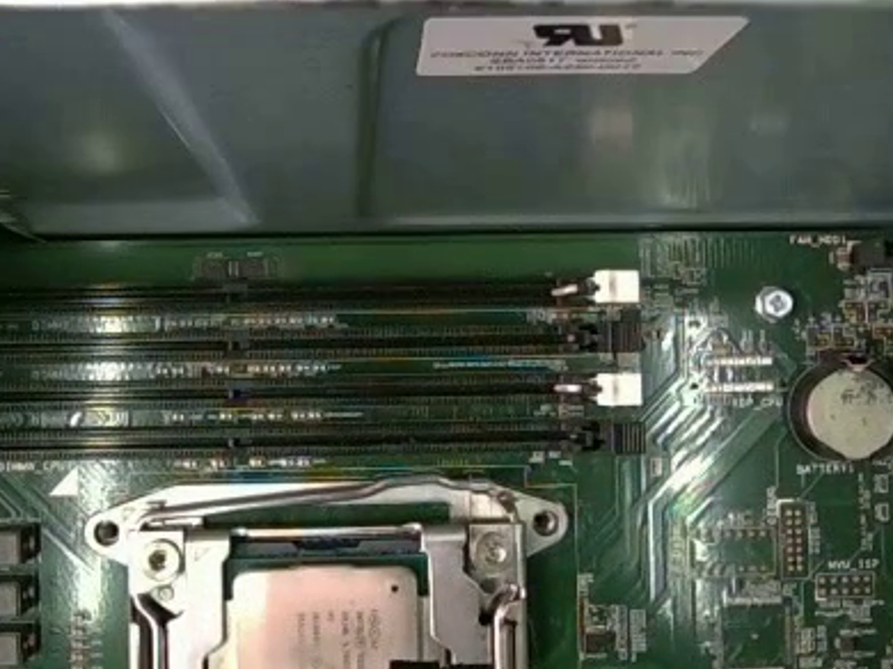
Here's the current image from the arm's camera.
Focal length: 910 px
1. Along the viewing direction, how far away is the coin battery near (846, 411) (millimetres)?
approx. 193 mm
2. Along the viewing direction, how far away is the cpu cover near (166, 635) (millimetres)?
approx. 188 mm
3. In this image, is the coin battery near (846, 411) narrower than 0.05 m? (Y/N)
Y
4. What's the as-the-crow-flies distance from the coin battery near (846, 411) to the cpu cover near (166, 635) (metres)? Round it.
approx. 0.15 m
